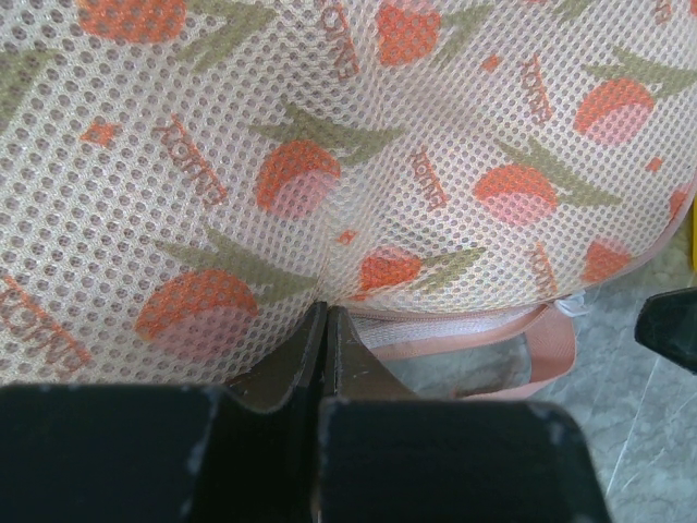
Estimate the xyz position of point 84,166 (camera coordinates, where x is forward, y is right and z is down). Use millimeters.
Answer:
(90, -56, -21)

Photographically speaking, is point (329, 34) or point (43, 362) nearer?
point (43, 362)

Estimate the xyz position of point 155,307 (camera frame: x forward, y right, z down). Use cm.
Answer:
(10.0, -4.5, 1.0)

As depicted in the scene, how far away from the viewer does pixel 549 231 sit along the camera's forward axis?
5.85 inches

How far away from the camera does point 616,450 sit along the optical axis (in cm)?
23.9

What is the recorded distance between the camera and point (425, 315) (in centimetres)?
14.9

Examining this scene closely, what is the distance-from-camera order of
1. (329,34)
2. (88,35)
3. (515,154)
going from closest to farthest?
1. (88,35)
2. (329,34)
3. (515,154)

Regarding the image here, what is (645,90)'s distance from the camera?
0.497ft

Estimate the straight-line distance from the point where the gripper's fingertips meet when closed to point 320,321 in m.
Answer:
0.026

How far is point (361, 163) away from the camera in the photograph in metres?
0.131

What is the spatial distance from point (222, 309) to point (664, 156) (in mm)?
167

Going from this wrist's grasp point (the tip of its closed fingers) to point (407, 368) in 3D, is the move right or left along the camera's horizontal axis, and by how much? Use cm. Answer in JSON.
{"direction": "right", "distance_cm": 3.1}

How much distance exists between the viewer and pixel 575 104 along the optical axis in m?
0.147

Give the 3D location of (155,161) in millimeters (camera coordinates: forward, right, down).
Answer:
(96, -43, -23)

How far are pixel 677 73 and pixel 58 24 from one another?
19.3cm

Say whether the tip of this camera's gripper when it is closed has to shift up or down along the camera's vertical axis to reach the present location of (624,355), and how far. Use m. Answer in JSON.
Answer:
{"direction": "down", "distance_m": 0.035}

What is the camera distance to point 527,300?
149 millimetres

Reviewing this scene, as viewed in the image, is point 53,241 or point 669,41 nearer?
point 53,241

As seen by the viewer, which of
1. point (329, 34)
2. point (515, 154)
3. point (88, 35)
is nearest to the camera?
point (88, 35)

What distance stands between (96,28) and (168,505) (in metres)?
0.095

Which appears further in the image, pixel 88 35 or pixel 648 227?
pixel 648 227

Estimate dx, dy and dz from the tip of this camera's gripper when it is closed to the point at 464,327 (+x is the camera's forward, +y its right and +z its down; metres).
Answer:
(0.015, 0.051, 0.007)

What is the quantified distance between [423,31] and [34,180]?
0.352 ft

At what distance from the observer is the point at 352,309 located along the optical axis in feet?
0.485

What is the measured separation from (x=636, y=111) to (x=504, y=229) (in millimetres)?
67

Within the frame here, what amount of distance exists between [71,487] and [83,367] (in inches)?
2.87

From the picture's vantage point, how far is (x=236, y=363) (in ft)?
0.373
